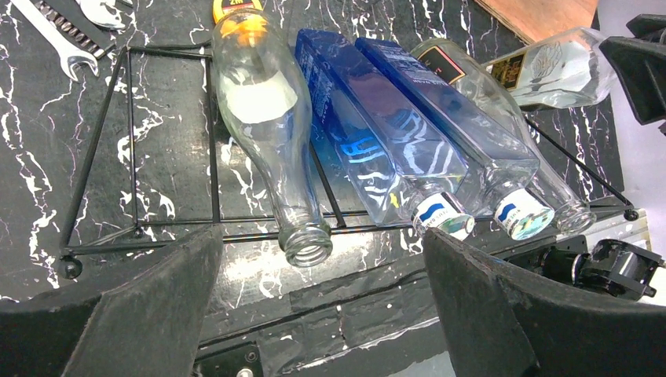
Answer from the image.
Estimate depth: point (613, 23). -> ~67.2 cm
From this vantage point, how far off is point (221, 119)? -> ~40.6 cm
camera to point (514, 159) distance pls -> ~24.7 cm
Please determine how far apart point (293, 333) and point (200, 23) are. -> ~39.7 cm
Which lies at a shorter distance from the camera: point (556, 265) or point (200, 23)? -> Point (200, 23)
Point (293, 333) is how far from the camera? -> ~43.6 cm
Let me know the depth of point (494, 94). -> ~36.3 cm
